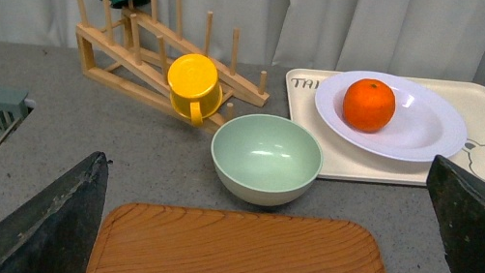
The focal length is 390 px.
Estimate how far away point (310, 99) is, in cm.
67.7
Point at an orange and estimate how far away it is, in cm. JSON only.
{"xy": [369, 102], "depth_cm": 55.8}
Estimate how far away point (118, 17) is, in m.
0.74
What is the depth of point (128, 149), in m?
0.55
